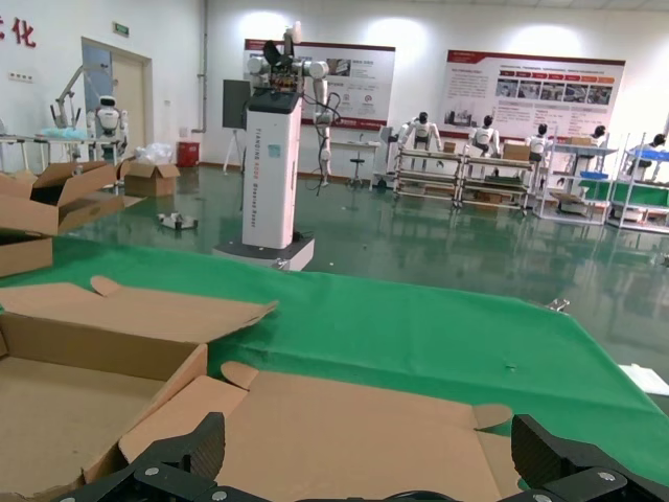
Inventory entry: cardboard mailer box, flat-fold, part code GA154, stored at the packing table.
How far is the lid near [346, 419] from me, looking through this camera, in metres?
~0.41 m
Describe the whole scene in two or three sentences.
Open cardboard boxes lie on a table with a green cover, with black gripper parts showing at the bottom edge of the view. Beyond the table is a large room with a shiny green floor, where a tall white robot stands. More robots, shelves and wall posters can be seen at the back.
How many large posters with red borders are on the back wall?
Two
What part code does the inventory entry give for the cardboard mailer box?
The part code given for the cardboard mailer box is GA154.
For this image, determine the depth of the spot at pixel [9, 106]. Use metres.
~4.43 m
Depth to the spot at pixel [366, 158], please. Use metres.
~6.80 m
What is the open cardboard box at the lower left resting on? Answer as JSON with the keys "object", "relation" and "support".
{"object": "open cardboard box", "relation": "on", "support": "table with a green cover"}
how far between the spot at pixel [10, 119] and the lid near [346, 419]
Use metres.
~5.66 m
